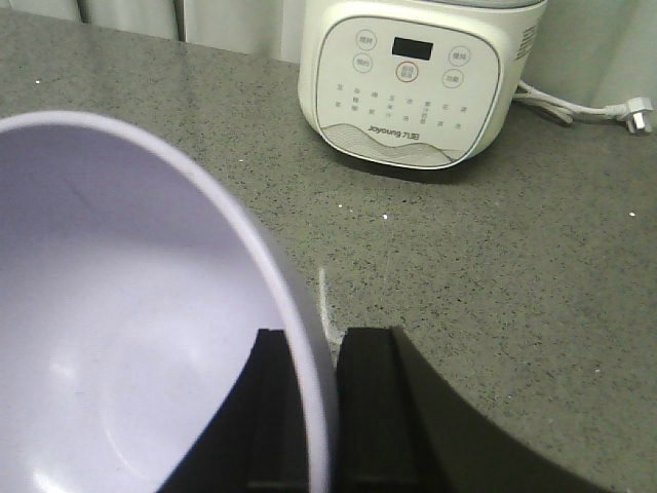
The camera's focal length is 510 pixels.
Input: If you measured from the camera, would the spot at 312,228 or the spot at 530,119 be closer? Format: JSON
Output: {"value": "spot at 312,228"}
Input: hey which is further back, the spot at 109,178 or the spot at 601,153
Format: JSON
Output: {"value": "spot at 601,153"}
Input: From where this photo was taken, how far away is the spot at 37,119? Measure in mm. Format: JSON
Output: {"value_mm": 109}
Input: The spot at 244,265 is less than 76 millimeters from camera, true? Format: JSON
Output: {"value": false}
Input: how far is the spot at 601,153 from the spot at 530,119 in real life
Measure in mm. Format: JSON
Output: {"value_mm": 83}
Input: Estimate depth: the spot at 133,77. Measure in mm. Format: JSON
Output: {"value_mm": 580}
